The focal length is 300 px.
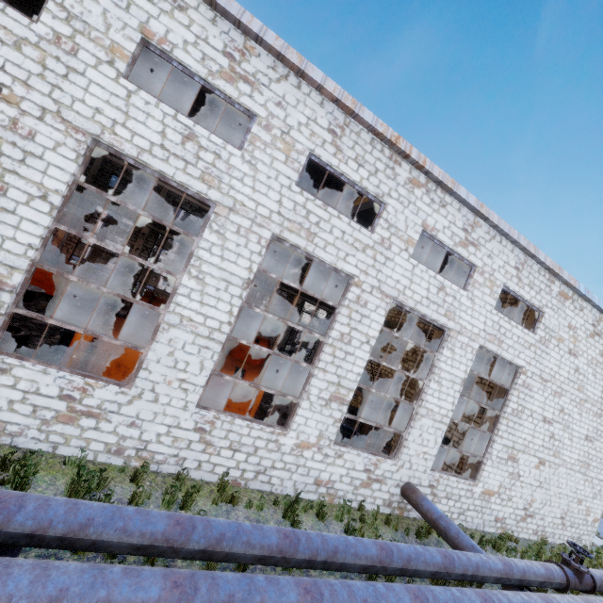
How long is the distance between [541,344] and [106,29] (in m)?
17.6

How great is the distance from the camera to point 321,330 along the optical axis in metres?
29.5

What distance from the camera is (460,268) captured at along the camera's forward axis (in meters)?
17.0

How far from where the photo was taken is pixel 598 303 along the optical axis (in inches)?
536

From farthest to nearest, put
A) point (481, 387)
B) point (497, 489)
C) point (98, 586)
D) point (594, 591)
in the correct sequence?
1. point (481, 387)
2. point (497, 489)
3. point (594, 591)
4. point (98, 586)

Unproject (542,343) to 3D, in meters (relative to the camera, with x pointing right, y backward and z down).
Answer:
(10.29, -12.88, 1.79)

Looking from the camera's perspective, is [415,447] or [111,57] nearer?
[111,57]

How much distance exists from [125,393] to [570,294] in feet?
56.9

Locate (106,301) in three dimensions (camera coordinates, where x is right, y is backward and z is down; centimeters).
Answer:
(-1379, -2138, 3)

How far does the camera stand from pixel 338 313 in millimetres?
9328

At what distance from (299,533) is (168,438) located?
4050 millimetres

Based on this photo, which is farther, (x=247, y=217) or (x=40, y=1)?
(x=40, y=1)

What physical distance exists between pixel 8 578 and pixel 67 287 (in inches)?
779

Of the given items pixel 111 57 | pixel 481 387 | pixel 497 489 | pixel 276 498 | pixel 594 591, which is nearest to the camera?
pixel 111 57

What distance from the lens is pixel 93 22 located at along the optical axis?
6418mm

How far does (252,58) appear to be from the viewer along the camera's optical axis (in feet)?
25.0

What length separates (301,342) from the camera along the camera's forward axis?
165 feet

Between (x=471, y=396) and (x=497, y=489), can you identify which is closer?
(x=497, y=489)

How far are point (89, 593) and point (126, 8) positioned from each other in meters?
10.3

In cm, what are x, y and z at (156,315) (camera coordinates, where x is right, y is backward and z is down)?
(-958, -1997, 90)

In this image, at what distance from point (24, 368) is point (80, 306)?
13600 millimetres

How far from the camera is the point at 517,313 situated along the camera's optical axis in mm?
14531

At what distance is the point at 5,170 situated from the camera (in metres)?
6.14
